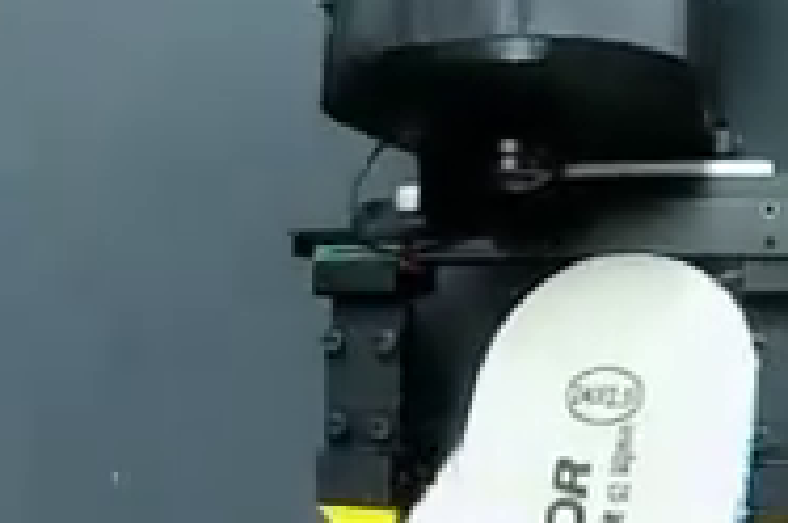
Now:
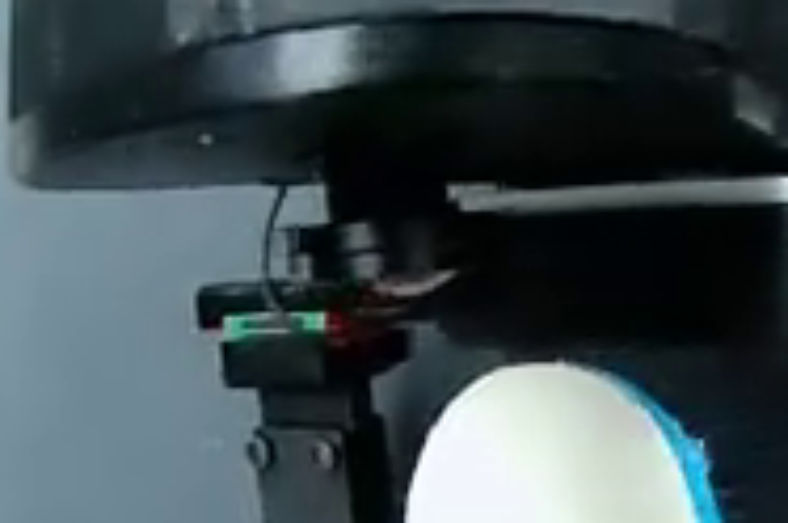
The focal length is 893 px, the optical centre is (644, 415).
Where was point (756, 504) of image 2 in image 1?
hidden
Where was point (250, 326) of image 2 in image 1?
[339, 252]
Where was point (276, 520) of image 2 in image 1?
[338, 392]
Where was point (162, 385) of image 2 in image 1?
[197, 334]
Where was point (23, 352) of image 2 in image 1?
[53, 309]
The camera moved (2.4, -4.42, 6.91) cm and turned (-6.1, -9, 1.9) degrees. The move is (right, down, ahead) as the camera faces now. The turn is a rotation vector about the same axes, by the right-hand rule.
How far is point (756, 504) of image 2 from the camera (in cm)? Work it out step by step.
Match in image 1: hidden, so can't triangulate
Depth ≈ 16.7 cm
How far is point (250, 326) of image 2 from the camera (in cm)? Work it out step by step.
Match in image 1: (339, 252)
Lens distortion: too large to triangulate
Depth ≈ 13.5 cm
